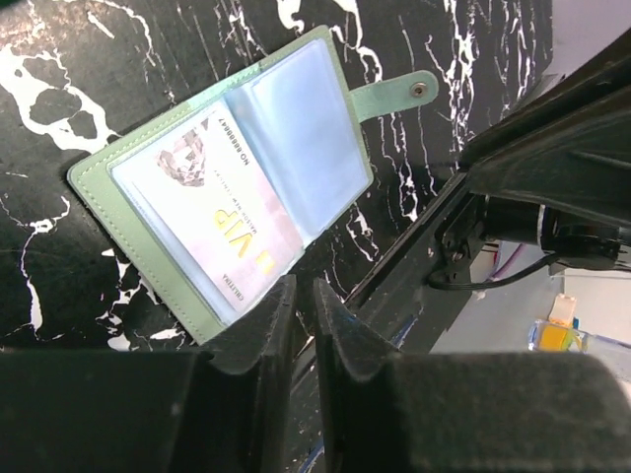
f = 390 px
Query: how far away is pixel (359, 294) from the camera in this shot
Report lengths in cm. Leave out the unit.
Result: 29.0
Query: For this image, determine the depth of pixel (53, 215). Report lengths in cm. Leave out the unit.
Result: 14.2
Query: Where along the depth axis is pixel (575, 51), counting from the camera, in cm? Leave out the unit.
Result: 51.7
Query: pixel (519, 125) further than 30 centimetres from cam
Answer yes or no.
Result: No
